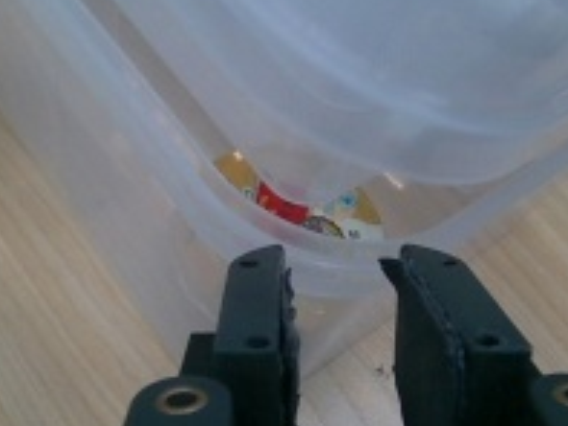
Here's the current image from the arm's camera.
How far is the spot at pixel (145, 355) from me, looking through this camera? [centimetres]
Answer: 20.0
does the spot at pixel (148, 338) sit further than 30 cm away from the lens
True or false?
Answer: false
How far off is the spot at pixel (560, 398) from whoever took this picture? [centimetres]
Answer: 6.7
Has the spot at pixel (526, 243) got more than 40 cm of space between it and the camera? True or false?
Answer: false
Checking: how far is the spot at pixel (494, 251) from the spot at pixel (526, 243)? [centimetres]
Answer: 1.7
